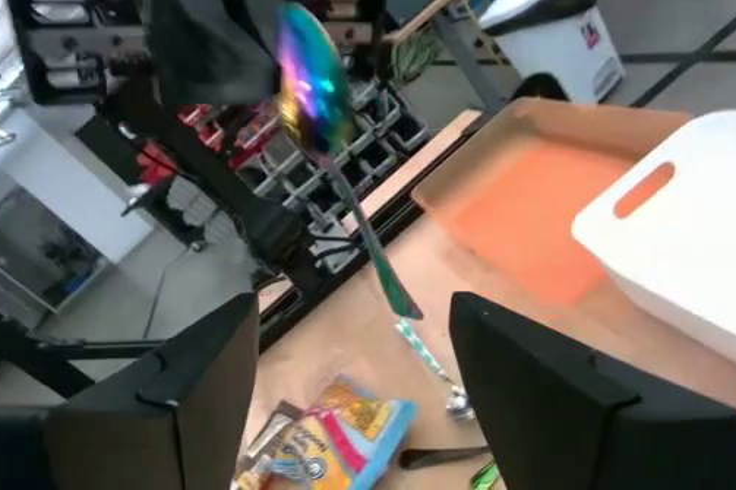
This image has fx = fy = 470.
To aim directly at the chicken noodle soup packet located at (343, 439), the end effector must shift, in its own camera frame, down.
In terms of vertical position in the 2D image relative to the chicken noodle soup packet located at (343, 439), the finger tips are further up.
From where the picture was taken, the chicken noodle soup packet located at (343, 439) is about 42 cm away.
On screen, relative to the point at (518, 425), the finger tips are higher.
